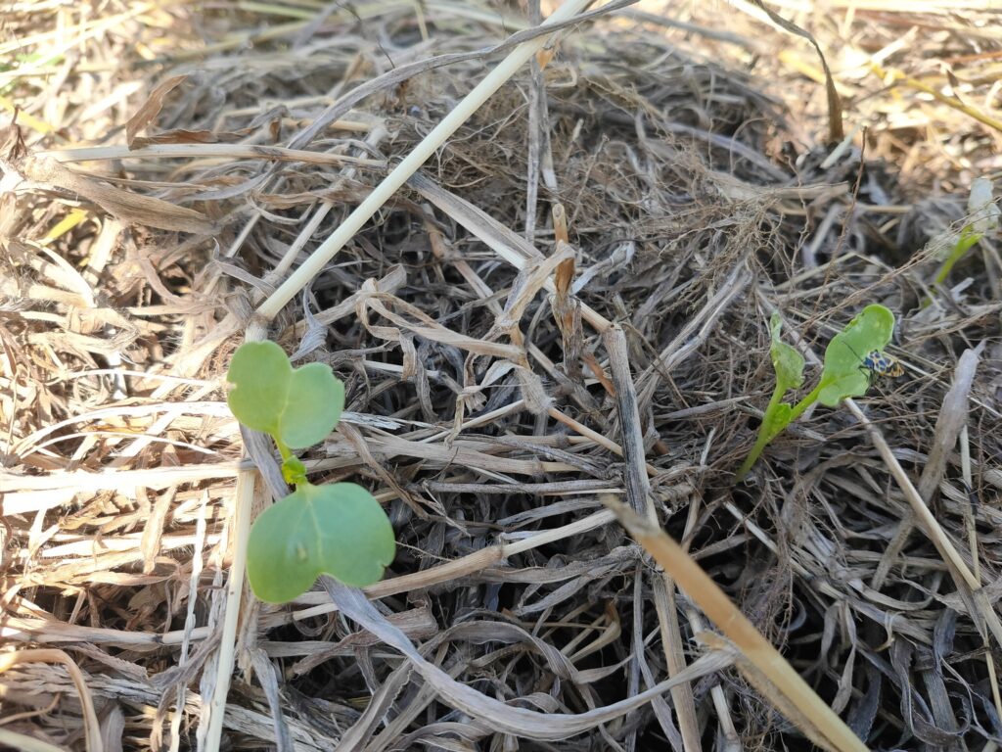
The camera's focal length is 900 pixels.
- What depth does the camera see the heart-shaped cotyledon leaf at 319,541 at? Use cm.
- approximately 13.4cm
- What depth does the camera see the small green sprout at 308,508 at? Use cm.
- approximately 13.7cm
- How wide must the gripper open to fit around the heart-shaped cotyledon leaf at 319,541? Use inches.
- approximately 0.9in
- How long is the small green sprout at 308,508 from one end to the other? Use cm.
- approximately 3.8cm
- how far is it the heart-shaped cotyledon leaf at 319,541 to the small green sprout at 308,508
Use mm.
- approximately 6mm
